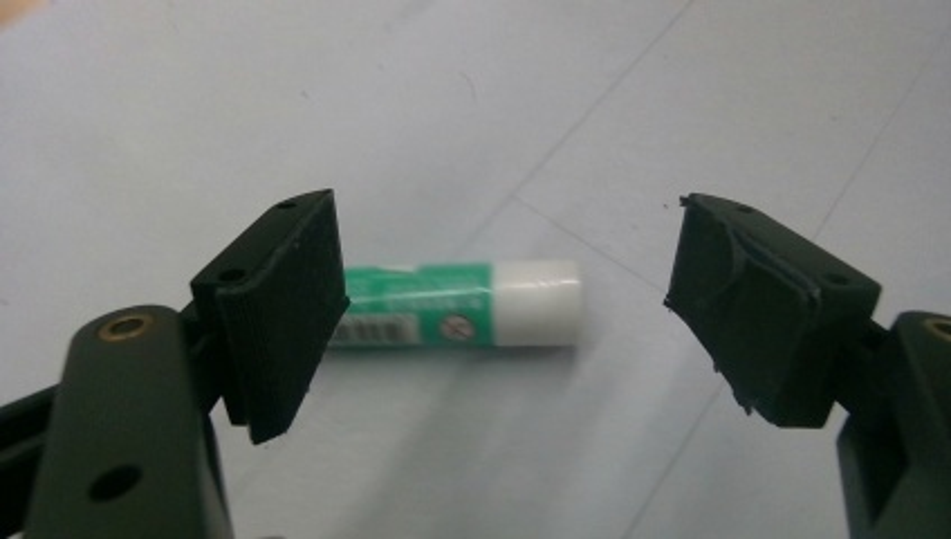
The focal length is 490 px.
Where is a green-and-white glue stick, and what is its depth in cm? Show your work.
Pixel: (503, 304)
Edge pixels: (455, 266), (455, 344)
Size in the image = 344 − 266 = 78 px
Actual size ≈ 2.3 cm
Distance from the camera = focal length × actual size / size in the image = 490 × 2.3 / 78 = 14.4 cm
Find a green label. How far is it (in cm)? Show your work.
Pixel: (418, 306)
Edge pixels: (412, 268), (412, 342)
Size in the image = 342 − 268 = 74 px
Actual size ≈ 2.2 cm
Distance from the camera = focal length × actual size / size in the image = 490 × 2.2 / 74 = 14.6 cm
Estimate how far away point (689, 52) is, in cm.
20.4
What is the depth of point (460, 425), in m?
0.148
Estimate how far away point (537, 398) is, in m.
0.149
